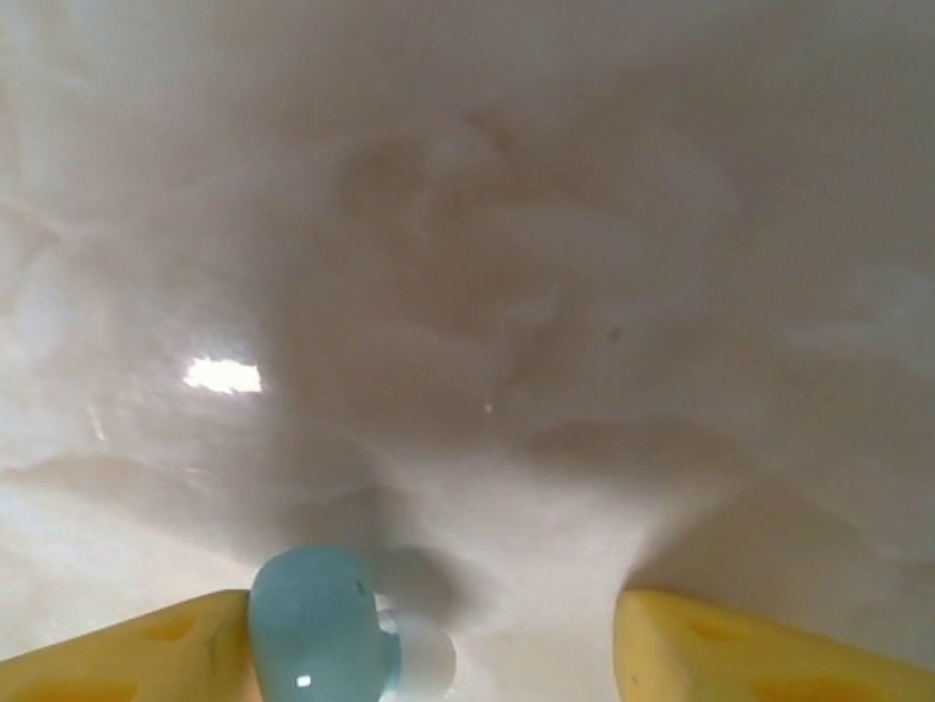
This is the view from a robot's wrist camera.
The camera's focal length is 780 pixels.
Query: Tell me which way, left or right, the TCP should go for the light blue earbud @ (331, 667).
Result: That's left.
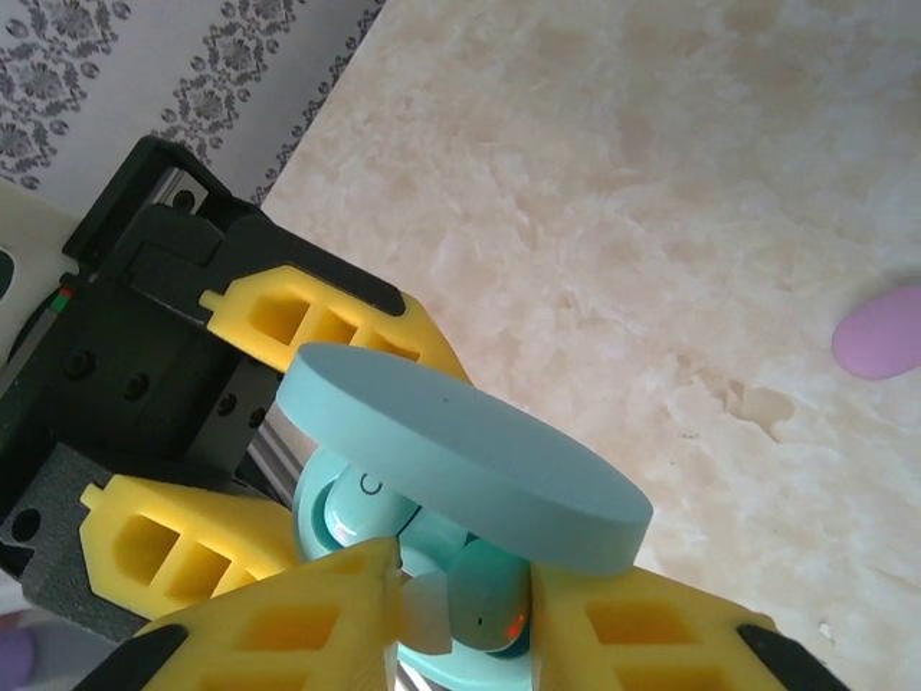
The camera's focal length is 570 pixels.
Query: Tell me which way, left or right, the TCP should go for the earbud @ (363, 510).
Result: That's left.
